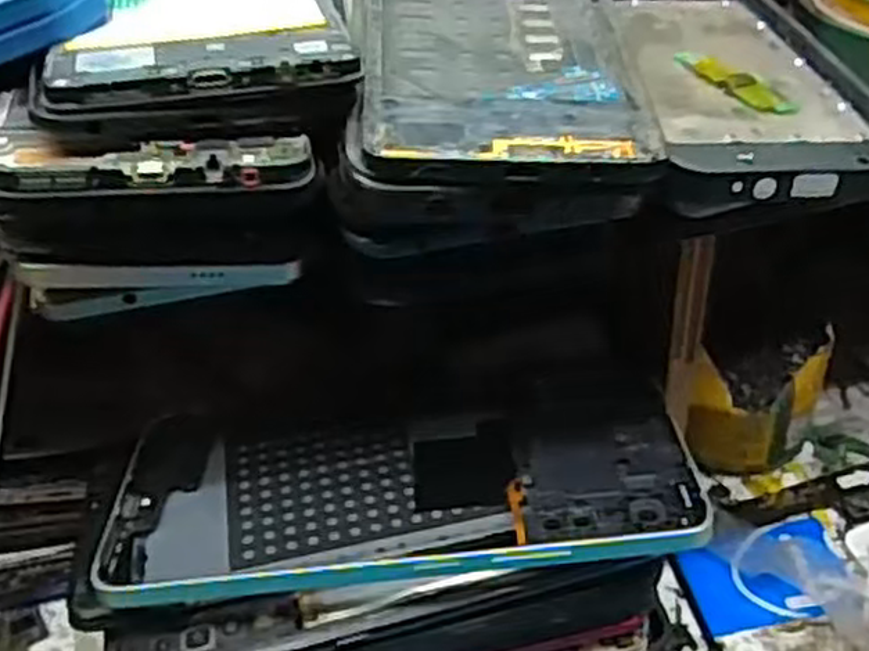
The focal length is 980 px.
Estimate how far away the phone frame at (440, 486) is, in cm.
28.9
